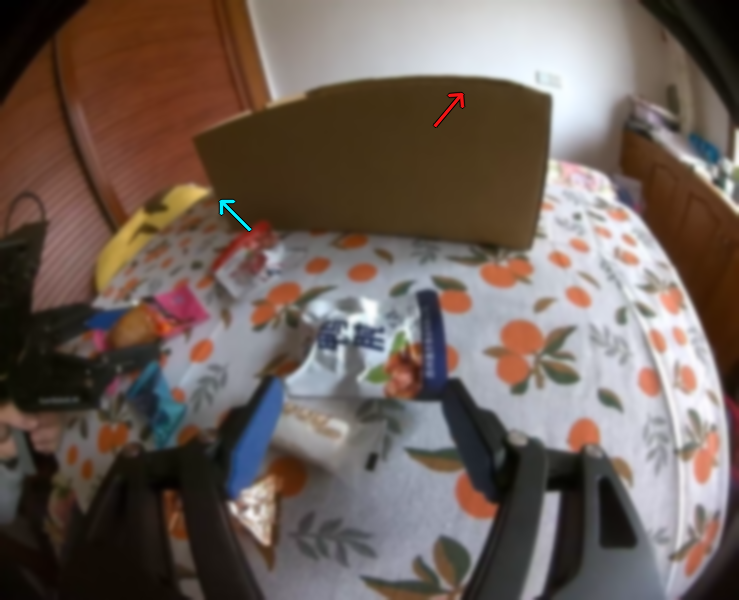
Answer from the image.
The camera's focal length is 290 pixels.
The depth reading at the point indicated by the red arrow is 127 mm.
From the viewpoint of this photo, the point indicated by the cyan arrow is 263 mm away.
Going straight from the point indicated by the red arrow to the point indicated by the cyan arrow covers 251 mm.
